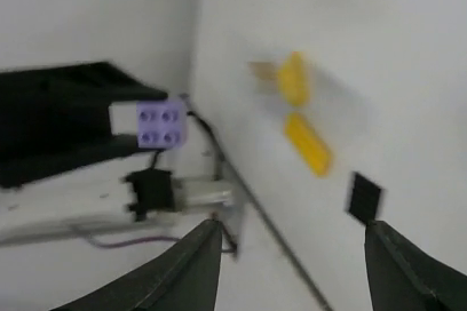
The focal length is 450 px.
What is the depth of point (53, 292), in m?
1.04
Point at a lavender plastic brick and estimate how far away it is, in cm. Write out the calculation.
Location: (163, 120)
Endpoints: (137, 126), (185, 123)
Apparent size = √((185 − 137)² + (126 − 123)²) = 48 px
Real size ≈ 3.4 cm
Distance = focal length × real size / apparent size = 450 × 3.4 / 48 = 31.9 cm
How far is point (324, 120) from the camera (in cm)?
51.6
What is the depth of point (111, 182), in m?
0.68
